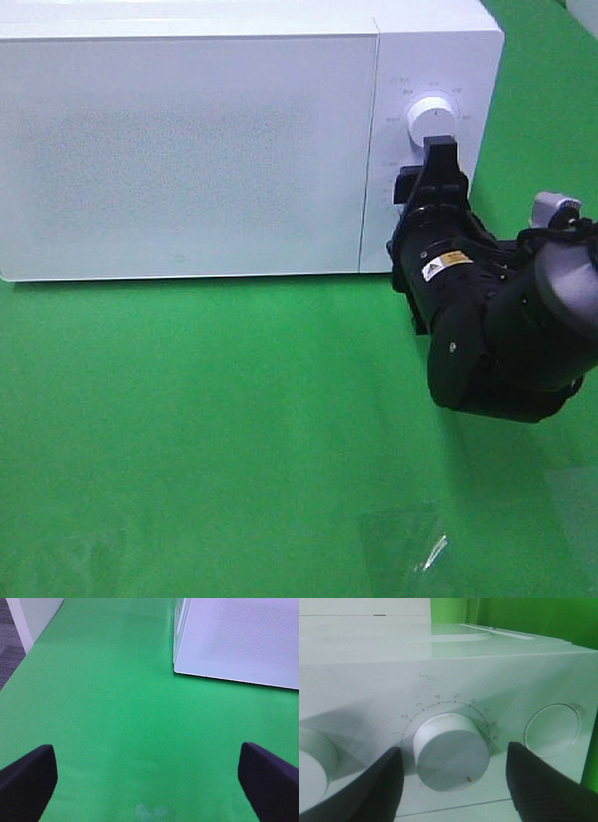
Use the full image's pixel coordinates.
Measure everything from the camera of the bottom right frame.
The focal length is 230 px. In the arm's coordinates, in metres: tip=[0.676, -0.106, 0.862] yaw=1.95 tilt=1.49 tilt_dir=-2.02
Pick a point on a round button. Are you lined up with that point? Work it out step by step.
Round button: at (552, 730)
Where the gripper would land if lowered vertically: (448, 762)
Offset right in the image ~ 0.002 m
Offset up in the image ~ 0.020 m
Image right, in the arm's axes = (cos(yaw), sin(yaw)) = (cos(1.95), sin(1.95)) = (-0.370, 0.929)
Image up, in the arm's axes = (-sin(yaw), cos(yaw)) = (-0.929, -0.370)
Move = offset right * image right + offset up * image up = 0.002 * (-0.370, 0.929) + 0.020 * (-0.929, -0.370) = (-0.019, -0.006) m
New position = tip + move = (0.676, -0.106) + (-0.019, -0.006) = (0.657, -0.112) m
Distance to move = sqrt((-0.019)**2 + (-0.006)**2) = 0.01992 m
Lined up (within 0.02 m)? 0.01992 < 0.02, so yes
